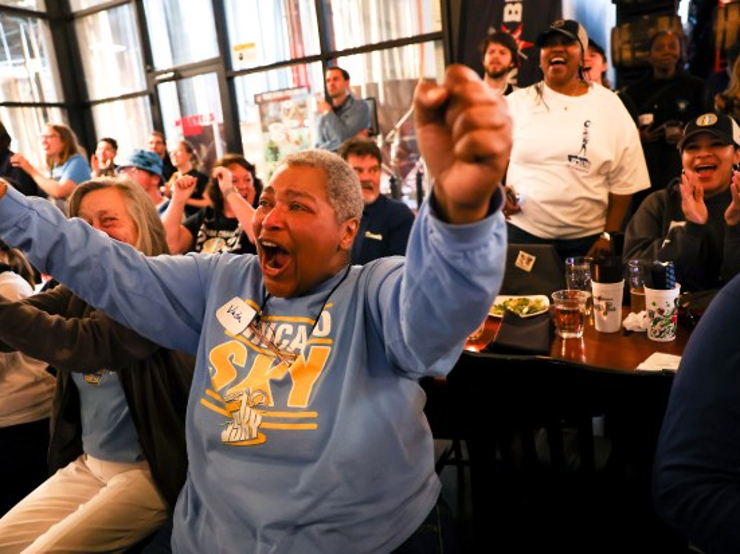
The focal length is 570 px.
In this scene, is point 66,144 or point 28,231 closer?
point 28,231

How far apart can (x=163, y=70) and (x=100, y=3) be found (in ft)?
4.72

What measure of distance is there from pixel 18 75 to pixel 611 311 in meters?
8.18

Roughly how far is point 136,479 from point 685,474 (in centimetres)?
126

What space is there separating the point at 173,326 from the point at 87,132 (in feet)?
25.7

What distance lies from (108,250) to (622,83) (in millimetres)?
4645

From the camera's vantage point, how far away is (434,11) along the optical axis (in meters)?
5.41

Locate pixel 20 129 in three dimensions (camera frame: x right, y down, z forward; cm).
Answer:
(-452, -191, 735)

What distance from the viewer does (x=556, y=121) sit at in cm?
286

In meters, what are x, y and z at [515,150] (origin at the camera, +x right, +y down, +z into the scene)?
(0.78, -0.67, 3.03)

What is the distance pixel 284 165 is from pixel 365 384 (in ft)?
1.71

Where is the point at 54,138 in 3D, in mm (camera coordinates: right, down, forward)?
(-2384, -1045, 4284)

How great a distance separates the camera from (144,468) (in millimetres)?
1517

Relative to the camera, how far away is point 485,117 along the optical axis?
0.66m

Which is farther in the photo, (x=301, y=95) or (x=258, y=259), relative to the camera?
(x=301, y=95)

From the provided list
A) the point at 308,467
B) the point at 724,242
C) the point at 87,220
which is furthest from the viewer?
the point at 724,242

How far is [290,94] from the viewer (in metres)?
6.38

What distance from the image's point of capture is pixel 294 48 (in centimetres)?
631

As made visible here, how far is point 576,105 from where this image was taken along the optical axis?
9.38 feet

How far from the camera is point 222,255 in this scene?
1.46 meters

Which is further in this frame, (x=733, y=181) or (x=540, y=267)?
(x=540, y=267)

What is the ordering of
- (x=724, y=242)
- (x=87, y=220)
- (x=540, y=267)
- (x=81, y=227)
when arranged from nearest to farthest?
1. (x=81, y=227)
2. (x=87, y=220)
3. (x=724, y=242)
4. (x=540, y=267)

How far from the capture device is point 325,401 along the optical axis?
1085 millimetres
